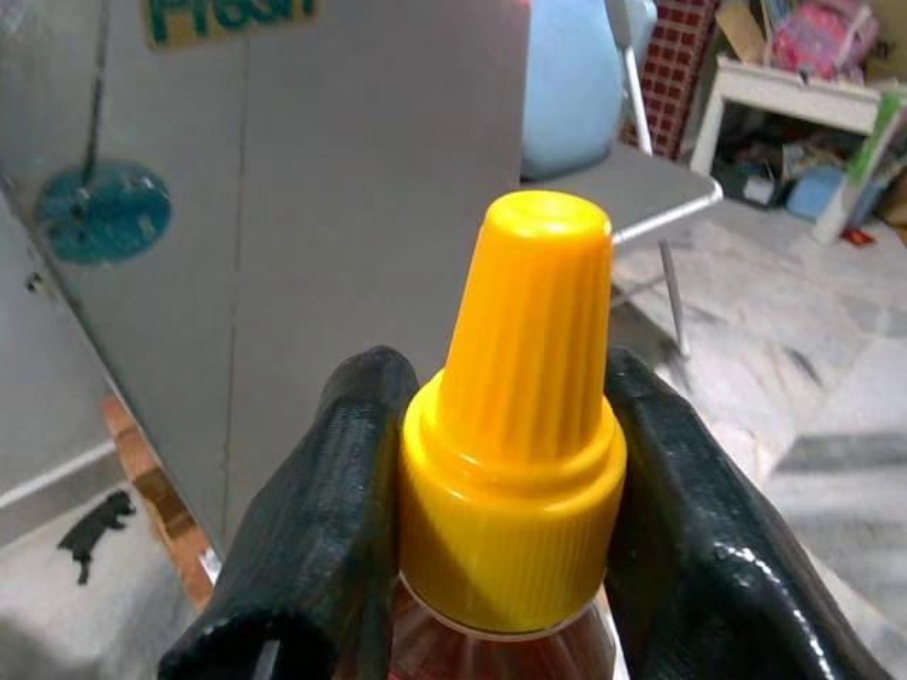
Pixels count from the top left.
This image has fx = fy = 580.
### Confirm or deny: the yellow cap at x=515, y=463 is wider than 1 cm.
Yes

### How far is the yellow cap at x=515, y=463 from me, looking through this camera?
About 6.2 cm from the camera.

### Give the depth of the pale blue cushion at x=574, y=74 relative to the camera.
99.4 cm.

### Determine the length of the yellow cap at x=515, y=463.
Looks like 5.3 cm.

